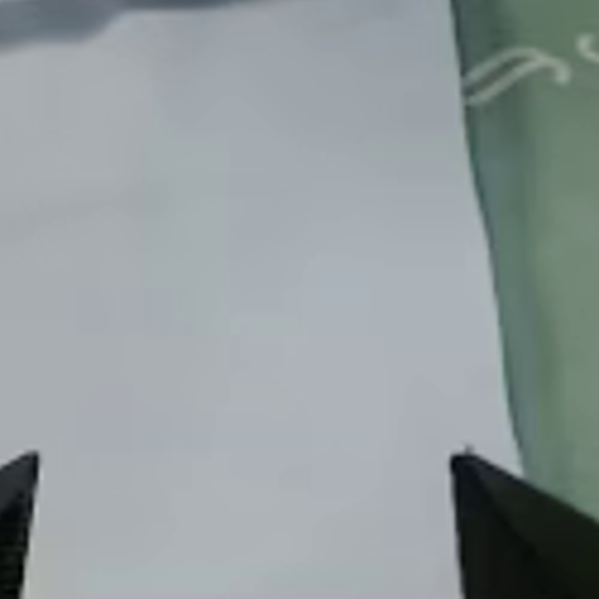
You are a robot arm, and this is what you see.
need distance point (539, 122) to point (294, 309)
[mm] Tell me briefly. 76 millimetres or so.
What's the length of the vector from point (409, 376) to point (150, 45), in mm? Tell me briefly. Roughly 101 millimetres.
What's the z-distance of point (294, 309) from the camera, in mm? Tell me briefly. Approximately 267 millimetres.
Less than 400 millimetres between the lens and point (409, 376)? yes
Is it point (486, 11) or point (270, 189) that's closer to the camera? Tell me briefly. That would be point (486, 11).
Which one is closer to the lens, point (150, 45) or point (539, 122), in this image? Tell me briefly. Point (539, 122).
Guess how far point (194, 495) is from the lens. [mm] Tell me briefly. Estimated at 303 millimetres.
